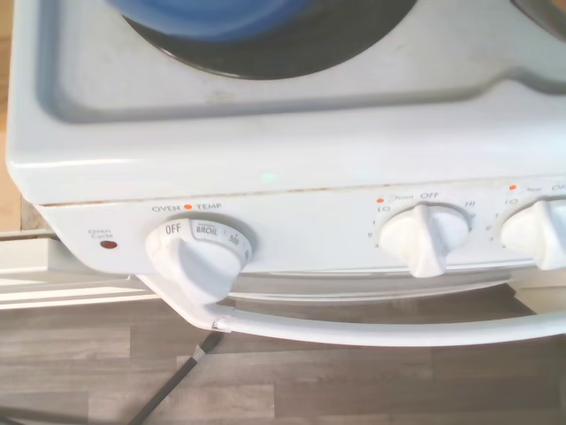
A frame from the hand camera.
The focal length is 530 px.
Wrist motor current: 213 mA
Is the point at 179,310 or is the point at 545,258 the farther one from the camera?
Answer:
The point at 179,310
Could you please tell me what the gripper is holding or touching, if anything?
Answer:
No gripper is visible in the photo, and nothing is seen being held.
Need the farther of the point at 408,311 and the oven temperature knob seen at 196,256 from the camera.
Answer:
The point at 408,311
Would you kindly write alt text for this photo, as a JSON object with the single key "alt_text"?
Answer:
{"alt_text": "A white stove seen from above, with control knobs along its front panel, a blue object on top and a wood-look floor below."}
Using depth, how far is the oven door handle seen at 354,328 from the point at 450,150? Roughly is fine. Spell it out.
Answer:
Eighteen centimetres
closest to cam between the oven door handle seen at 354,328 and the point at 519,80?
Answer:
The point at 519,80
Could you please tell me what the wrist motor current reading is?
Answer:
213 mA
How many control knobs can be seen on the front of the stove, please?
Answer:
Three knobs
